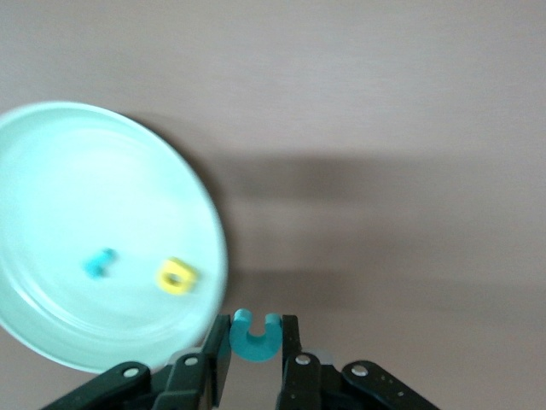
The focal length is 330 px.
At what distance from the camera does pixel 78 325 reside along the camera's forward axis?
260 mm

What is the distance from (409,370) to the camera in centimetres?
24.7

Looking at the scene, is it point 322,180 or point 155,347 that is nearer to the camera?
point 322,180

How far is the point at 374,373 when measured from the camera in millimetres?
107

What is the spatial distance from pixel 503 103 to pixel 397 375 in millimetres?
202

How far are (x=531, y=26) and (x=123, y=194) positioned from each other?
0.905 ft

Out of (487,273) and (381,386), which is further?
(487,273)

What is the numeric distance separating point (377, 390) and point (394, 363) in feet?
0.562

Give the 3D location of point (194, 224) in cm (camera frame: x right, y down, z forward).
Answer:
(-5.7, 1.1, 23.0)

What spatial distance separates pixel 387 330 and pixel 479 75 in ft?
0.590

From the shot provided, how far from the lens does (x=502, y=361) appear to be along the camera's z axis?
0.775ft

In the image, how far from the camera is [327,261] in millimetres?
235

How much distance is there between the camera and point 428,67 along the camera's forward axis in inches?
7.82

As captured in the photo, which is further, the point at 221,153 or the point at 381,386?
the point at 221,153

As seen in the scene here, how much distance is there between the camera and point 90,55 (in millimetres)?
221

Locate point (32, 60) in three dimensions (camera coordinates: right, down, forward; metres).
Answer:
(-0.168, -0.103, 0.227)

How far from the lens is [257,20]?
0.670 feet

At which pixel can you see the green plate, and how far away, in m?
(67, 188), 0.240 m
